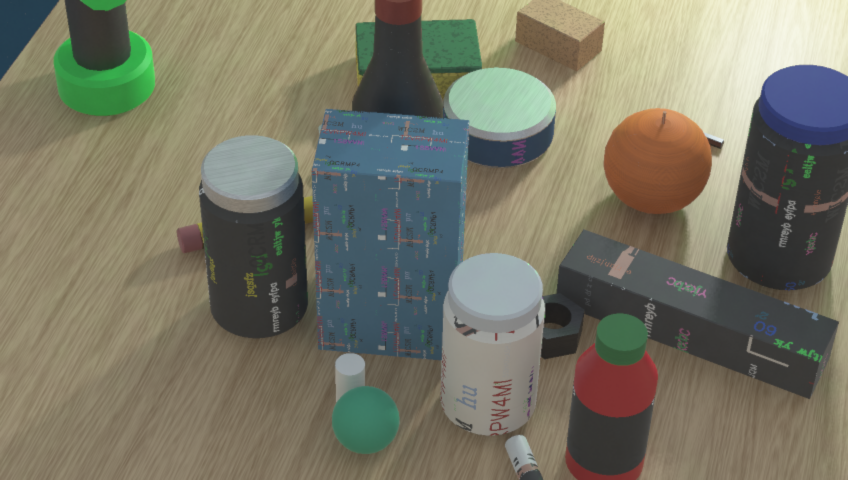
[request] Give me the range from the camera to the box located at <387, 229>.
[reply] 1082 mm.
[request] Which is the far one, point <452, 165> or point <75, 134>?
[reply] Point <75, 134>.
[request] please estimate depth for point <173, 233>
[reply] 1246 mm.
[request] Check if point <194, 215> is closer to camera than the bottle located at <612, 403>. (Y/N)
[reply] N.
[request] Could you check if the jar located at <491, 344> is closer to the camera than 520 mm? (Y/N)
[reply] N.
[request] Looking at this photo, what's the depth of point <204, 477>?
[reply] 1088 mm.
